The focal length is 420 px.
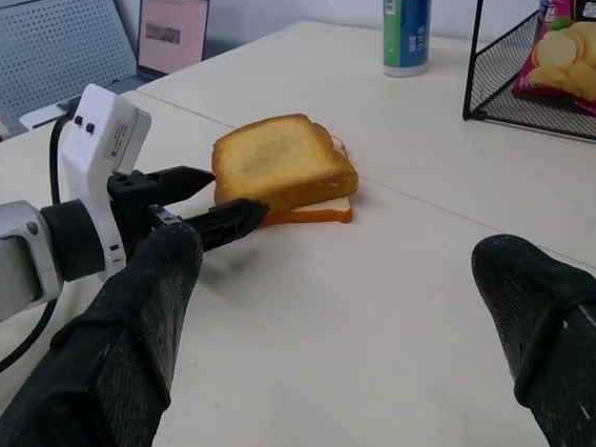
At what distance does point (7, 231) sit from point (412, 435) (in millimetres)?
229

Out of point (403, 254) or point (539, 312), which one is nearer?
point (539, 312)

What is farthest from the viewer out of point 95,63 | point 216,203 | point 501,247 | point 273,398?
point 95,63

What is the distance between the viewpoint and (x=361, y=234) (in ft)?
1.053

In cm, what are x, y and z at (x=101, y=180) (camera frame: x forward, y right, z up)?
(23.6, -11.2, 2.5)

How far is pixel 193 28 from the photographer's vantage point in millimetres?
1044

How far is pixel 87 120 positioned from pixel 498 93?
1.417ft

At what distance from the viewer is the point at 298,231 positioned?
0.333m

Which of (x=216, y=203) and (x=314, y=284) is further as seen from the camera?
(x=216, y=203)

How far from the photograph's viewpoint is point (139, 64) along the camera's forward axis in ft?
4.185

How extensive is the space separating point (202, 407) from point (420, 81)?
1.538ft

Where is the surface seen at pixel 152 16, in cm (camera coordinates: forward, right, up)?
(116.4, -41.0, 58.7)

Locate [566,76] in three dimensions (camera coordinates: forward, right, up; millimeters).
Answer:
(397, 258, 142)

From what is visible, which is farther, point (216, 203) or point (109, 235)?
point (216, 203)

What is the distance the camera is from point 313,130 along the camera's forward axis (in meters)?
0.390

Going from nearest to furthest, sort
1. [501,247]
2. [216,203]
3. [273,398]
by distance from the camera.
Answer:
[501,247]
[273,398]
[216,203]

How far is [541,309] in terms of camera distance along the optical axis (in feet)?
0.236

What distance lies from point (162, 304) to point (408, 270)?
23.2cm

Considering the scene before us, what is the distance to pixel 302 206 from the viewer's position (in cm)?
33.4

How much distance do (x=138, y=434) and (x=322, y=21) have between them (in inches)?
35.31

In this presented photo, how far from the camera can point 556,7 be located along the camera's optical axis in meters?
0.384

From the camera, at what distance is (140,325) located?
0.064 meters

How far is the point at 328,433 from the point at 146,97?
23.15 inches
